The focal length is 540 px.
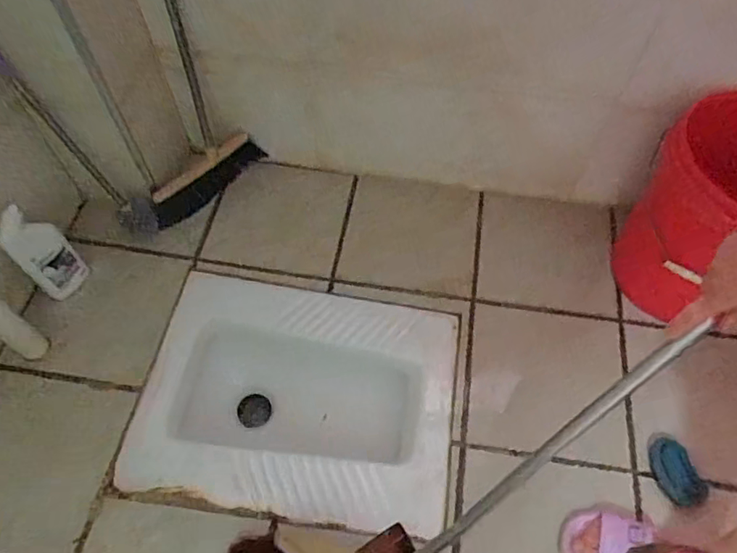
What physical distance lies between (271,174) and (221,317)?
15.84 inches

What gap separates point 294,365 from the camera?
114.8 centimetres

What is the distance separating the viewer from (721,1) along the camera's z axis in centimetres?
84.0

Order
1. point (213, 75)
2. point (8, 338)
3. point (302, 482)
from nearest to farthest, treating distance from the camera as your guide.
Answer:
point (302, 482), point (8, 338), point (213, 75)

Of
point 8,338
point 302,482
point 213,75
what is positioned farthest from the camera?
point 213,75

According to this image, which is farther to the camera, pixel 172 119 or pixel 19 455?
pixel 172 119

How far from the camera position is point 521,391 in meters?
1.049

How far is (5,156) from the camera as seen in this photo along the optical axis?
1.084 m

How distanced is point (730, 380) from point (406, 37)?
0.927 m

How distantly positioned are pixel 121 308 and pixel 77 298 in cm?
8.7

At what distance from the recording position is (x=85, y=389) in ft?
3.408

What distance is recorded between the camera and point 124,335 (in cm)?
112.2

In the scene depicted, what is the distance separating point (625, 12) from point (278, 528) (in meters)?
1.012

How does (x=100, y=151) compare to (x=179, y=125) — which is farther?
(x=179, y=125)

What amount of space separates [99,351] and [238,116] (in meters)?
0.604

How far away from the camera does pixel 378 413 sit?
3.745 feet

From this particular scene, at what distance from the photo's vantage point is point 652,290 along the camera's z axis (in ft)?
3.335

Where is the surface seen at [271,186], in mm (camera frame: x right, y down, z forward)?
(-237, -220, 1316)

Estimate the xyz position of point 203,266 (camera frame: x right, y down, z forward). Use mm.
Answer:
(-364, -23, 1189)

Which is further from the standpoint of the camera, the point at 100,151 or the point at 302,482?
the point at 100,151

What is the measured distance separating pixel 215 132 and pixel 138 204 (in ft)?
0.811

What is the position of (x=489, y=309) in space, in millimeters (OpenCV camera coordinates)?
(255, 69, 1130)

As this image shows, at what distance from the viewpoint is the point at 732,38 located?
878mm
